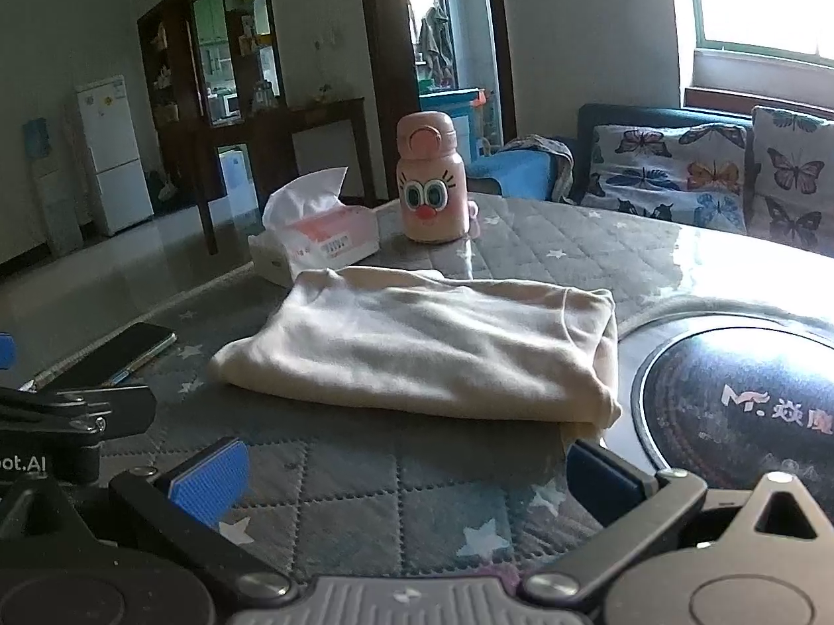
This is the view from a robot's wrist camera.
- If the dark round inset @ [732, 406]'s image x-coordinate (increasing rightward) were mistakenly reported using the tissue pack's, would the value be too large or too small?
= too small
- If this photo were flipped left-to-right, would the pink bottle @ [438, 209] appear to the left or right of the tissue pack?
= left
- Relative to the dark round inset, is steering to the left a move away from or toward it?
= away from
